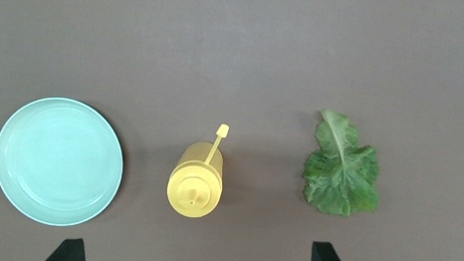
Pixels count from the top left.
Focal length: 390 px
Operator: Bucketing x into two bins where bin 0 is the left half, which does the lettuce leaf near (x=341, y=171) fall in, column 1 or column 0?
Robot: column 1
Operator: Drag the lettuce leaf near (x=341, y=171) horizontally toward the nearest side edge of the frame. Which of its sides is at the front, right or left?
Robot: right
